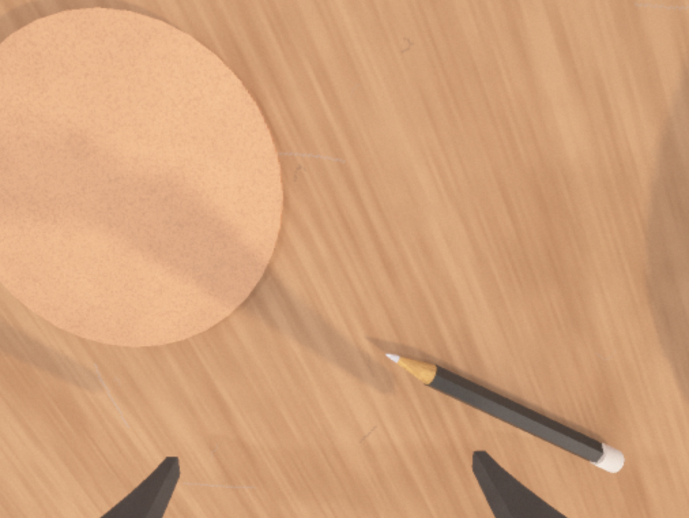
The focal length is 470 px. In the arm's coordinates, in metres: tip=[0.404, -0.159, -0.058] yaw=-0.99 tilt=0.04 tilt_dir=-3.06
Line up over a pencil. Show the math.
Pencil: at (514, 413)
Where the gripper would land: (325, 431)
Error right in the picture ≈ 0.063 m
Error up in the picture ≈ 0.011 m
Picture right, in the arm's axes = (cos(yaw), sin(yaw)) = (cos(-0.99), sin(-0.99)) = (0.549, -0.836)
Picture up, in the arm's axes = (-sin(yaw), cos(yaw)) = (0.836, 0.549)
Move = error right × picture right + error up × picture up = 0.063 × (0.549, -0.836) + 0.011 × (0.836, 0.549) = (0.044, -0.047) m
Target = tip + move = (0.404, -0.159) + (0.044, -0.047) = (0.448, -0.206) m
Distance to move = √(0.044² + (-0.047)²) = 0.064 m
Lined up before moving (within 0.02 m)? 0.064 ≥ 0.02, so no
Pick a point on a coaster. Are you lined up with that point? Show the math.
Coaster: at (116, 177)
Where the gripper would land: (325, 431)
Error right in the picture ≈ -0.062 m
Error up in the picture ≈ 0.091 m
Picture right, in the arm's axes = (cos(yaw), sin(yaw)) = (cos(-0.99), sin(-0.99)) = (0.549, -0.836)
Picture up, in the arm's axes = (-sin(yaw), cos(yaw)) = (0.836, 0.549)
Move = error right × picture right + error up × picture up = -0.062 × (0.549, -0.836) + 0.091 × (0.836, 0.549) = (0.042, 0.102) m
Target = tip + move = (0.404, -0.159) + (0.042, 0.102) = (0.446, -0.057) m
Distance to move = √(0.042² + 0.102²) = 0.110 m
Lined up (within 0.02 m)? 0.110 ≥ 0.02, so no
